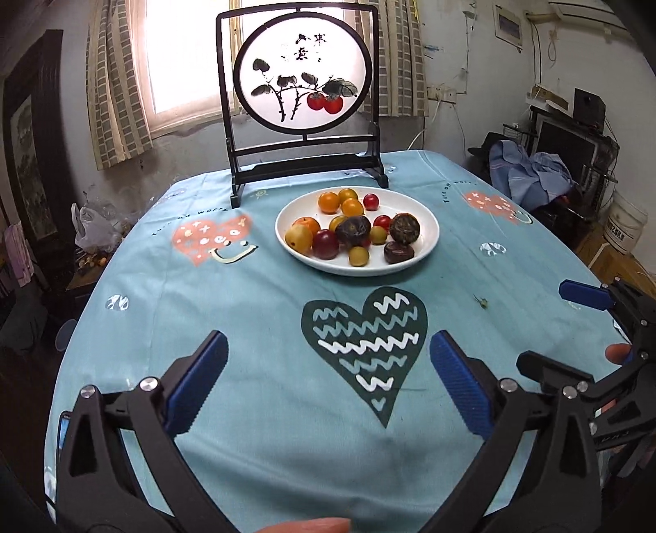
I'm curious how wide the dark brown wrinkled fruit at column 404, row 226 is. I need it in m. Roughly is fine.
Roughly 0.04 m.

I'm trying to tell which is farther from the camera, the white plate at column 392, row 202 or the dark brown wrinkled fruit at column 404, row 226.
The white plate.

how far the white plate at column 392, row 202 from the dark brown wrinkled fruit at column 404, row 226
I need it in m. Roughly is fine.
Roughly 0.15 m.

